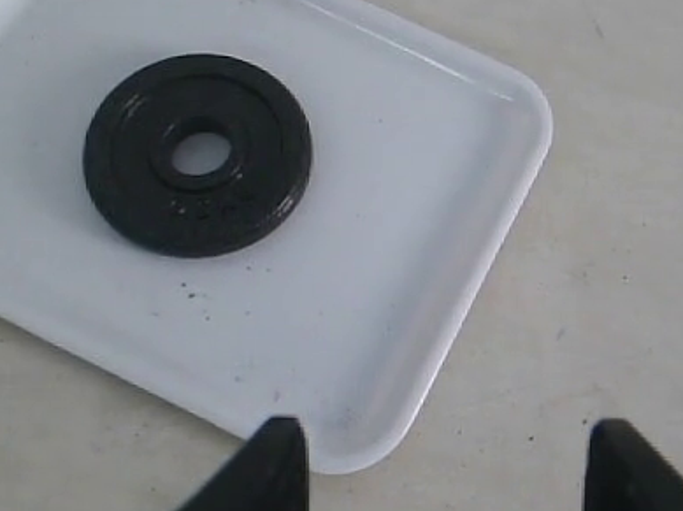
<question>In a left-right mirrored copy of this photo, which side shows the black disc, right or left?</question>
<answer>Right</answer>
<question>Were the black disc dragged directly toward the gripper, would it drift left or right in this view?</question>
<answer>Right</answer>
